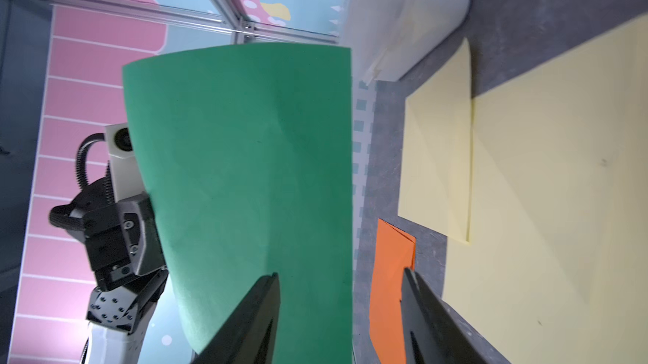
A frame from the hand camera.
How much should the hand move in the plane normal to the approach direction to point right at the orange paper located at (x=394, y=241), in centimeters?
9.6 centimeters right, 22.2 centimeters down
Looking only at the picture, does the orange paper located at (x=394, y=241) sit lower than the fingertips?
no
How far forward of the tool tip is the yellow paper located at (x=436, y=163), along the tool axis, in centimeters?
around 20.6 centimeters
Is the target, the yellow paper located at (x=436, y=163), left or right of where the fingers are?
right
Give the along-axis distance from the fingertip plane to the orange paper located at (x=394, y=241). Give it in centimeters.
around 24.8 centimeters
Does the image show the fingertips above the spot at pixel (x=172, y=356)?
yes
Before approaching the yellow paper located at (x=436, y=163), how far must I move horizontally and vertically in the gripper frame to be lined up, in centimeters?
12.1 centimeters right, 5.9 centimeters down
